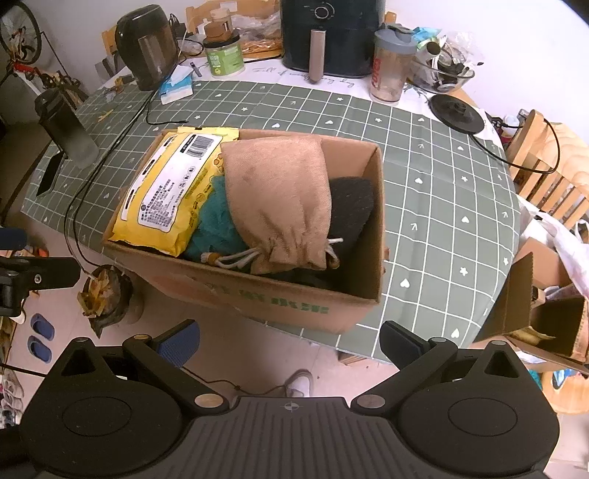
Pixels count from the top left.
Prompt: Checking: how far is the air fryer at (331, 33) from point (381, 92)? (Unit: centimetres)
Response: Roughly 18.3 cm.

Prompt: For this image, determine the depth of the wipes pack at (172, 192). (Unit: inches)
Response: Roughly 9.4 in.

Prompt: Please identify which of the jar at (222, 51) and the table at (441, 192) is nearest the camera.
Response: The table.

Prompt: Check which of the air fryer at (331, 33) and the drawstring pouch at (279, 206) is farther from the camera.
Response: The air fryer.

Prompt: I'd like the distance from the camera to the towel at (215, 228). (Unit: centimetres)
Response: Roughly 23.7 cm.

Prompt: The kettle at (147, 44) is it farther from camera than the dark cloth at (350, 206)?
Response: Yes.

